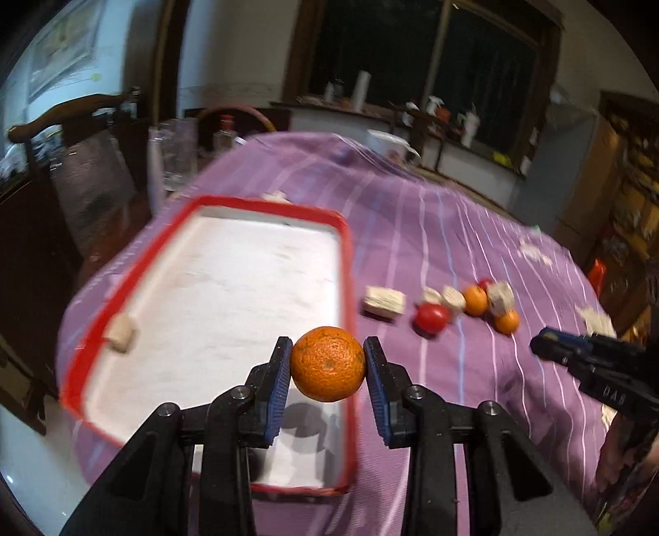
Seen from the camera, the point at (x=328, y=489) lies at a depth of 4.0 in.
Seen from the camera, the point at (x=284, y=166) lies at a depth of 17.0 in.
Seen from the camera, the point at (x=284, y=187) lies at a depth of 16.0 in.
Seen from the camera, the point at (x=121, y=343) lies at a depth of 5.6 in.
